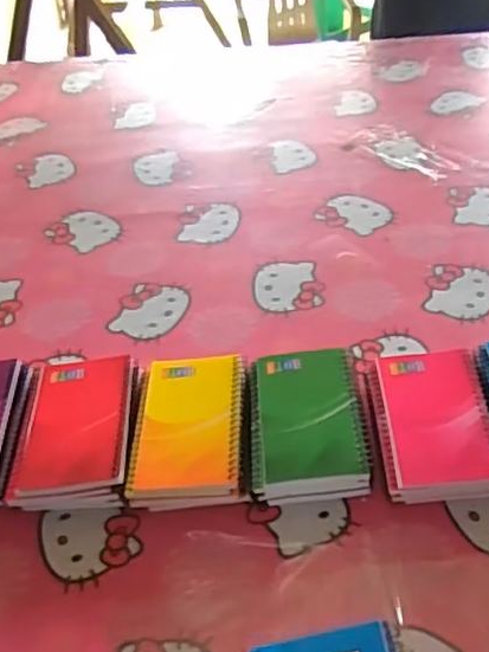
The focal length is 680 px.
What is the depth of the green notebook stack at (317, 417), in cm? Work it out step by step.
Edge pixels: (309, 350), (309, 498)
True span ≈ 12.4 cm
Span in pixels = 498 - 350 = 148 px
Depth = focal length · true span / span in pixels = 680 · 12.4 / 148 = 57.0 cm
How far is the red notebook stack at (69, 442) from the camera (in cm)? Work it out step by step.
Edge pixels: (69, 362), (69, 508)
True span ≈ 12.5 cm
Span in pixels = 508 - 362 = 146 px
Depth = focal length · true span / span in pixels = 680 · 12.5 / 146 = 58.2 cm
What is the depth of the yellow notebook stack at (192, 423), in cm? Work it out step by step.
Edge pixels: (185, 358), (185, 507)
True span ≈ 12.6 cm
Span in pixels = 507 - 358 = 149 px
Depth = focal length · true span / span in pixels = 680 · 12.6 / 149 = 57.5 cm
